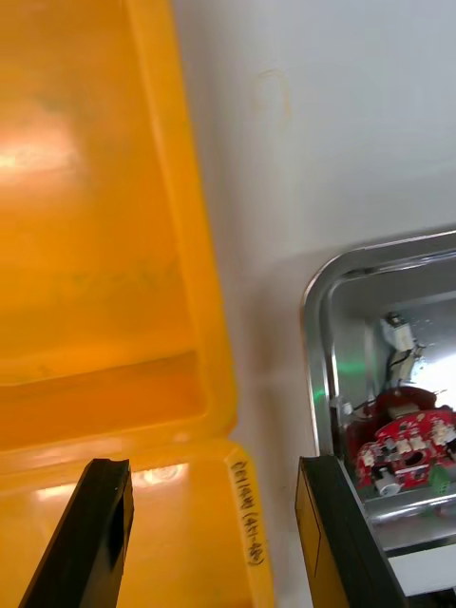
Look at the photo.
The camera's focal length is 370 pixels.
Q1. How far from the camera would you say pixel (38, 40) is? Tell me briefly.
A1. It's roughly 0.197 m from the lens.

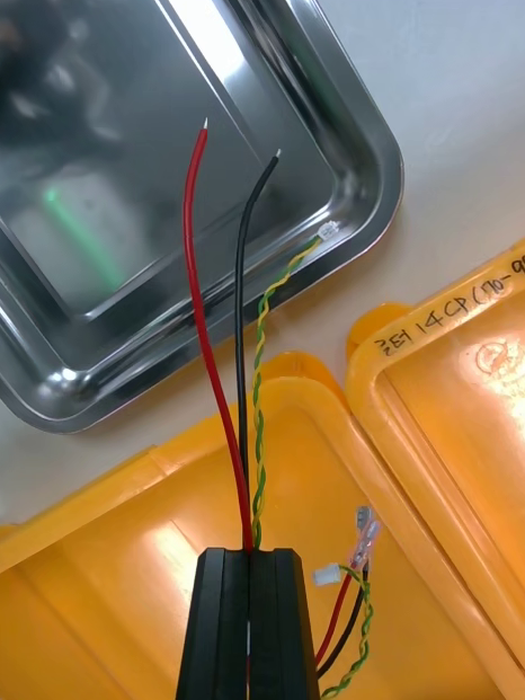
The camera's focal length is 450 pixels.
Q2. How far from the camera would you say pixel (95, 285) is? Tell me briefly.
A2. It's roughly 0.264 m from the lens.

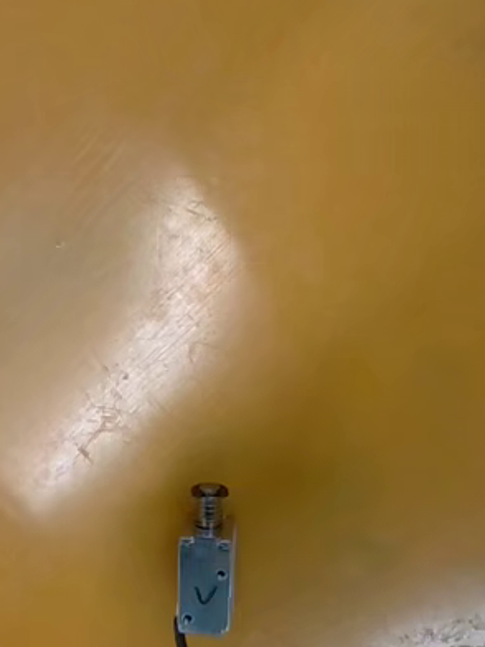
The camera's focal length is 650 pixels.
Q3. How far from the camera would you say pixel (220, 38) is? Tell me briefly.
A3. It's roughly 0.113 m from the lens.

